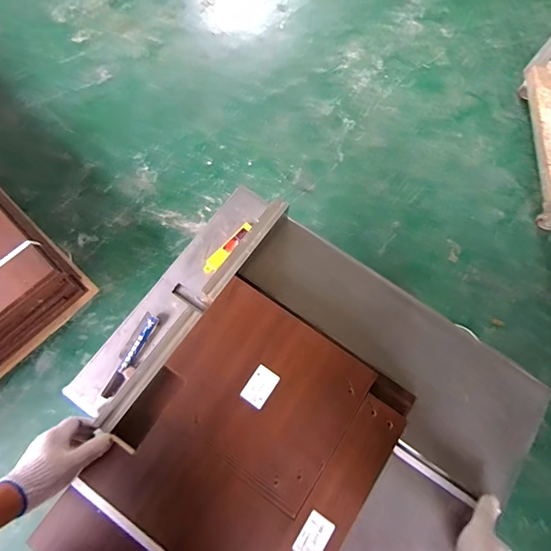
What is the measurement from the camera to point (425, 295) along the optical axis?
151.9 cm

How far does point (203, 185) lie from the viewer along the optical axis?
5.471 ft

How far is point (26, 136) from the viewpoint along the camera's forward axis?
5.860 ft

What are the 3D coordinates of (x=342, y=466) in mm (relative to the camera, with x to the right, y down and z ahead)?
(108, 305, 605)

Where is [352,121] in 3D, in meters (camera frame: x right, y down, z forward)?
(0.364, -0.731, 1.798)

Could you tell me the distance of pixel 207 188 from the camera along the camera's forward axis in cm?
166.8

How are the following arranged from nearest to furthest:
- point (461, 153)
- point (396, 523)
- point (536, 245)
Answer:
point (396, 523)
point (536, 245)
point (461, 153)

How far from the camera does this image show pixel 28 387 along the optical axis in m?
1.39

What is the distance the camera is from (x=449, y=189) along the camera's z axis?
1.63 meters

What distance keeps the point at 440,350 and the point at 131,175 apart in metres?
1.47

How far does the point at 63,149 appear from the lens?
5.731 ft

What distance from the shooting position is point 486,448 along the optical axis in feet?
2.29

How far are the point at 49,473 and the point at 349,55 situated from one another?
208.7 centimetres

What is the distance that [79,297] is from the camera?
52.08 inches

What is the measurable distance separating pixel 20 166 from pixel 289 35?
1.47 m

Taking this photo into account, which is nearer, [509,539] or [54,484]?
[54,484]

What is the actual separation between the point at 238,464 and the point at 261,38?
2070 millimetres

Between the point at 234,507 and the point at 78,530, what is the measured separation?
0.23 meters

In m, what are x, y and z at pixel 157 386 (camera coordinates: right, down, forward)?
(-0.202, 0.189, 0.647)

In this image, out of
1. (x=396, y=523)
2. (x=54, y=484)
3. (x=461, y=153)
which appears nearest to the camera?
(x=54, y=484)

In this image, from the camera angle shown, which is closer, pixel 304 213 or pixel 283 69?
pixel 304 213

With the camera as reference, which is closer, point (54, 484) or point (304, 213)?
point (54, 484)

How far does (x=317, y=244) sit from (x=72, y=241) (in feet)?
3.92
